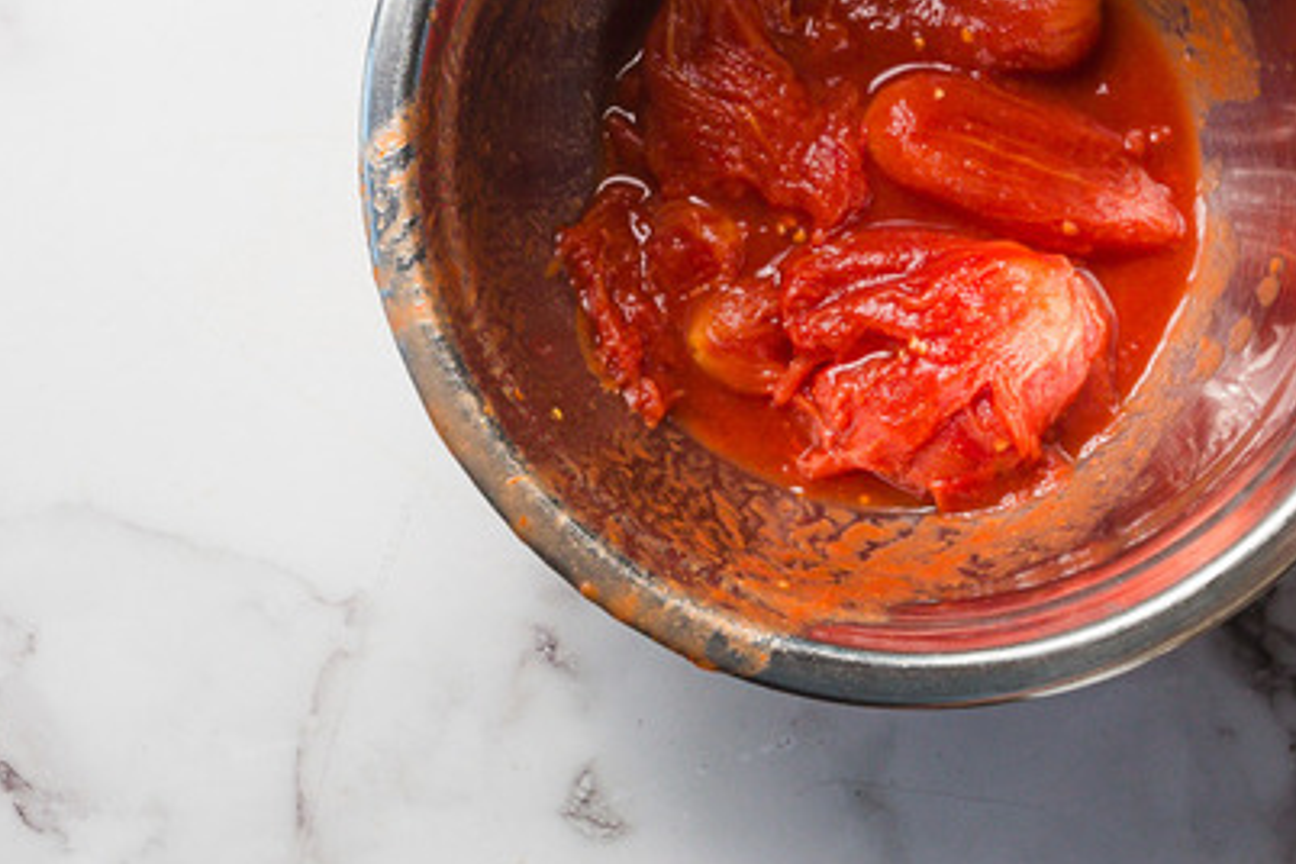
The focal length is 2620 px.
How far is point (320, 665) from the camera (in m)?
0.511
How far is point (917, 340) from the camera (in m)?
0.478
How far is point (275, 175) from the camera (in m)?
0.515
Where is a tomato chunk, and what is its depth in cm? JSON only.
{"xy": [933, 356], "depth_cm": 47.7}
